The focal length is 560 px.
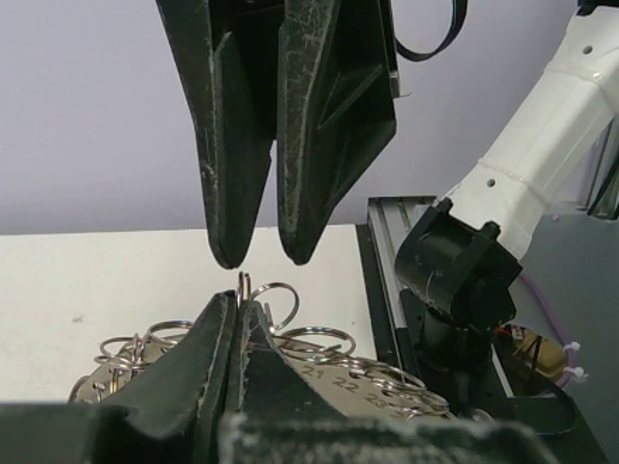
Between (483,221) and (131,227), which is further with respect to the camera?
(131,227)

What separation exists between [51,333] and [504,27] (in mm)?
620

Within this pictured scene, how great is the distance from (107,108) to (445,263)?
490 millimetres

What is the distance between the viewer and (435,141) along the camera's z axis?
74.5 cm

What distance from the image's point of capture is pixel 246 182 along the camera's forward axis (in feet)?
0.56

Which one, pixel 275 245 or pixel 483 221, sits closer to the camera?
pixel 483 221

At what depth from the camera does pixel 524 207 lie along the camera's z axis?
43.1cm

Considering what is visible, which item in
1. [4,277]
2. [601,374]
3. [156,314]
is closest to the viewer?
[601,374]

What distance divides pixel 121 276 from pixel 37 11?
0.33 m

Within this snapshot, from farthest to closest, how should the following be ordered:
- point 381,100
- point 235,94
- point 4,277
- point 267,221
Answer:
point 267,221 → point 4,277 → point 381,100 → point 235,94

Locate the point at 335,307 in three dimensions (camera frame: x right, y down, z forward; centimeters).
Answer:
(2.7, 8.2, 60.4)

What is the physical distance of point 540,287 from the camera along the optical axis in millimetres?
628

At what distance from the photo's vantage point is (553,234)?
2.354 feet

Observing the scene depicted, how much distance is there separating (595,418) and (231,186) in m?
0.44

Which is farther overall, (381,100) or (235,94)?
(381,100)

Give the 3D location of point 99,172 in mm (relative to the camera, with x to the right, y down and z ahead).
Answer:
(-294, -84, 751)

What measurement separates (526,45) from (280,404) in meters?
0.70

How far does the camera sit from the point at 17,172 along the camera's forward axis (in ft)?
2.45

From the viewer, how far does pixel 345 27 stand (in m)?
0.17

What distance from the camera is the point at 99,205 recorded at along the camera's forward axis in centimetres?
77.9

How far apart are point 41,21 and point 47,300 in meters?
0.34

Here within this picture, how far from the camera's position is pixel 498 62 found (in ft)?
2.28

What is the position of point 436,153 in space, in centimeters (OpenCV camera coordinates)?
(16.7, -10.3, 75.5)
